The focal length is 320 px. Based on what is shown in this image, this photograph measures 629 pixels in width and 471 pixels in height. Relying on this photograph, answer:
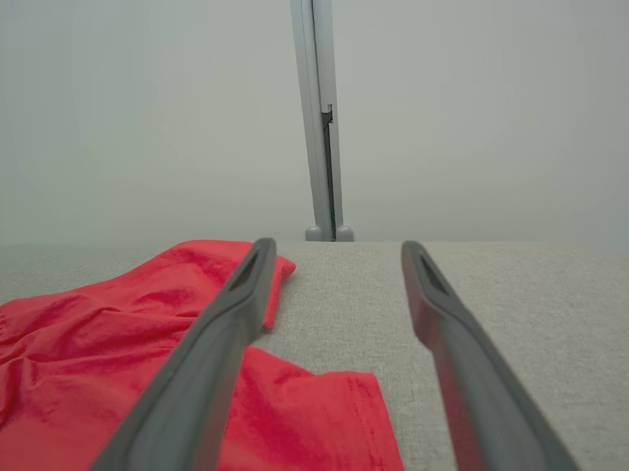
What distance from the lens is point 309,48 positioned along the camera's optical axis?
55.4 centimetres

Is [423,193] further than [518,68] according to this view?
Yes

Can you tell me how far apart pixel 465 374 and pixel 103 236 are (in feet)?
3.198

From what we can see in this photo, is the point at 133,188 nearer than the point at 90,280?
No

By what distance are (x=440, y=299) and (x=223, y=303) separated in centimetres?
5.5

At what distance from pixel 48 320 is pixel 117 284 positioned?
0.076 m

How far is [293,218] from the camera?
2.353 ft

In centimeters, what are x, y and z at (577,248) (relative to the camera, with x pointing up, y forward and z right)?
(-1.6, 35.4, 31.7)

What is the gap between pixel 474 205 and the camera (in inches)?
24.30

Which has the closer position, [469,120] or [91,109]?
[469,120]

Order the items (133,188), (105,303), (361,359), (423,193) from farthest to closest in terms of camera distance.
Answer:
1. (133,188)
2. (423,193)
3. (105,303)
4. (361,359)

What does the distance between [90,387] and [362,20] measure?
58.5cm

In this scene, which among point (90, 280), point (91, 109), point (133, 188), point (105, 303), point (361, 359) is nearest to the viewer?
point (361, 359)

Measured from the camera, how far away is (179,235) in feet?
2.621

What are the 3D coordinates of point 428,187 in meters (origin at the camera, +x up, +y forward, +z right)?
(0.097, 0.621, 0.227)

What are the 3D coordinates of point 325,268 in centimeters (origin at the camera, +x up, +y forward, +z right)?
(-3.6, 35.9, 1.3)

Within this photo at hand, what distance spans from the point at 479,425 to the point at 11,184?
44.03 inches

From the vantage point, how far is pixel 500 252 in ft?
1.169

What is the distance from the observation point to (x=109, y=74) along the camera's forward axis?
645mm

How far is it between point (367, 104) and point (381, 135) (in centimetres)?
6.0

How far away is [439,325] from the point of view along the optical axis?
0.245 feet

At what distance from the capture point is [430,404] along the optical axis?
203mm

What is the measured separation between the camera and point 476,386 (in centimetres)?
6.0
